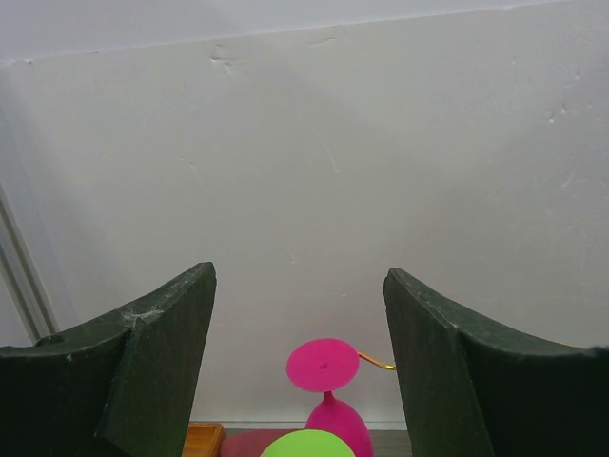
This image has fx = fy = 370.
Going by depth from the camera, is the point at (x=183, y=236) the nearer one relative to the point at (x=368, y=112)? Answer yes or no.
No.
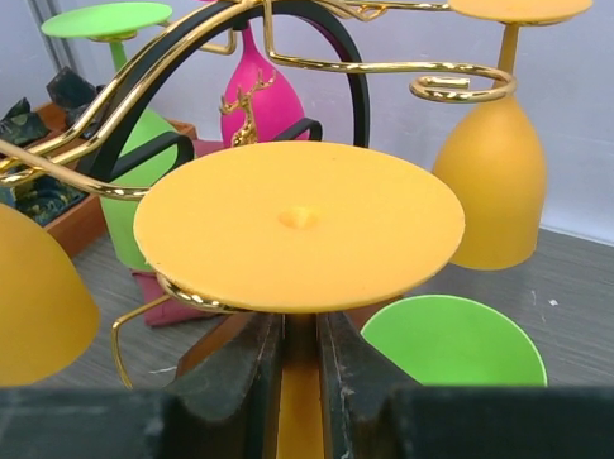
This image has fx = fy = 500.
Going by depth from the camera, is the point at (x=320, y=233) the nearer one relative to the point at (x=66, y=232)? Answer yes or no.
Yes.
